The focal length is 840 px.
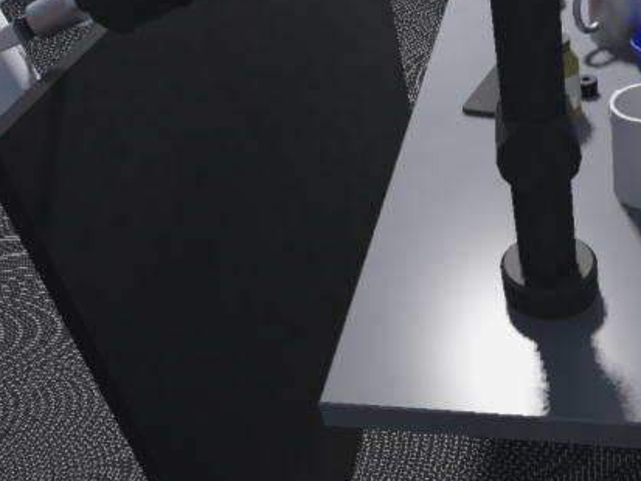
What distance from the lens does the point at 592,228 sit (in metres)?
0.802

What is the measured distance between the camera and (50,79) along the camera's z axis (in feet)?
2.190

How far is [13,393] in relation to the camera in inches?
68.36

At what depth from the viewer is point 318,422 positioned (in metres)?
1.253

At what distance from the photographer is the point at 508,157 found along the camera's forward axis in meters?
0.629

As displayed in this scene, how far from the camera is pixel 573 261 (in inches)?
28.06

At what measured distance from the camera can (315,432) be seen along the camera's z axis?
1.241m

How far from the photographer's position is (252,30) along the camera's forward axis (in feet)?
3.345
